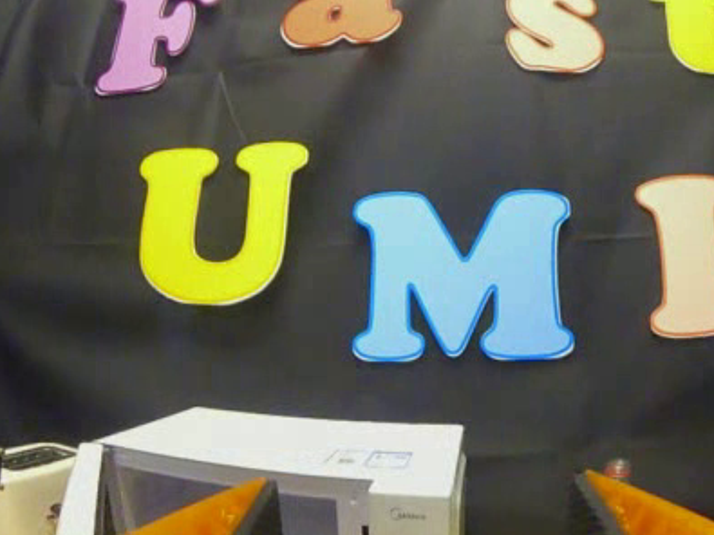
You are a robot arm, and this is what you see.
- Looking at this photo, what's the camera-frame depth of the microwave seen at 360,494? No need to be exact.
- 0.49 metres.
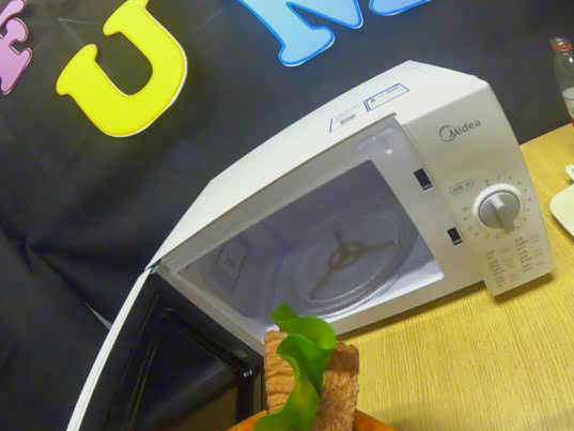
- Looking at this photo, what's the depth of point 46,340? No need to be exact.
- 0.94 metres.
